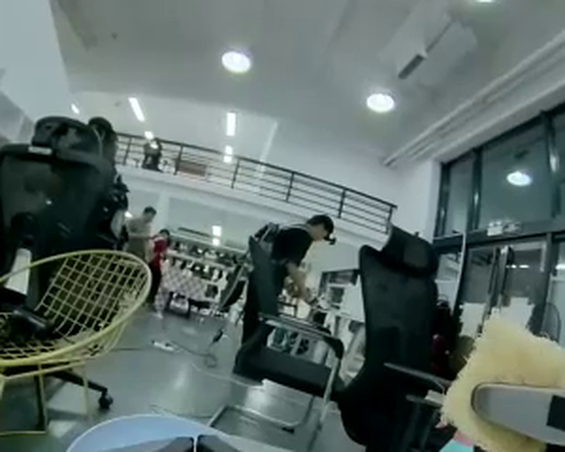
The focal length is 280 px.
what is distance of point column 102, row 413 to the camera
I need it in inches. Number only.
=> 35.2
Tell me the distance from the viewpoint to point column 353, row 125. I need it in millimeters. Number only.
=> 6387
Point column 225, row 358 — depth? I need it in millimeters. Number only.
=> 2432
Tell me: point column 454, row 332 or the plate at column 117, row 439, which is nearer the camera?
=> plate at column 117, row 439
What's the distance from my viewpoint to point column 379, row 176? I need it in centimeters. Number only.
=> 658.3
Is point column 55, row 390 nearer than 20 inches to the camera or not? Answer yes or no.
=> no
